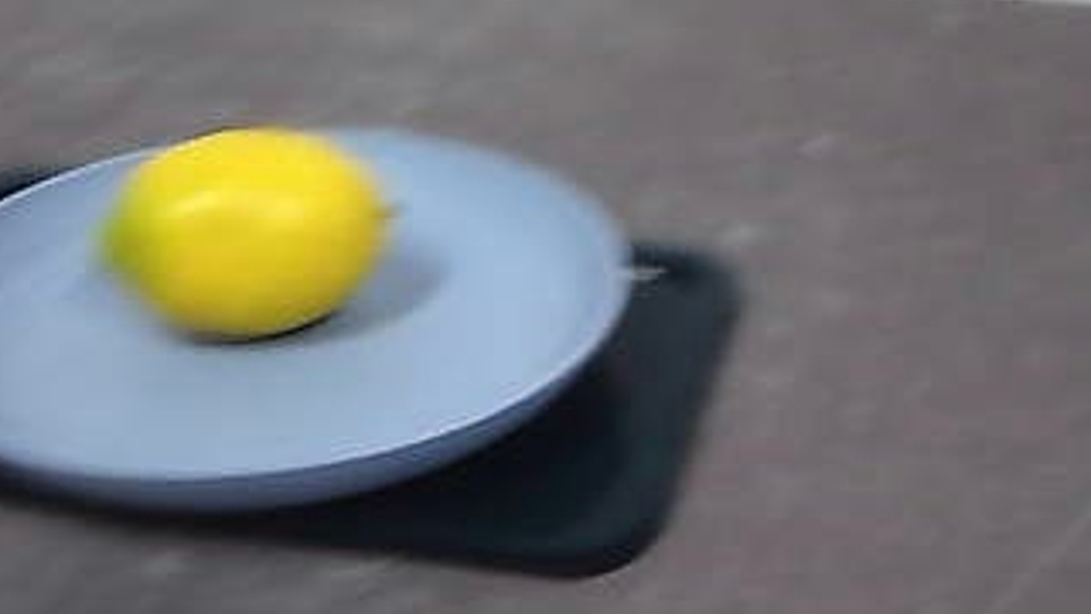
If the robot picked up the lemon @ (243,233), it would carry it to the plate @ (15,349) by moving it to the left in the frame.
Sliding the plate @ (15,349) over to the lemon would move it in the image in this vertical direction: up.
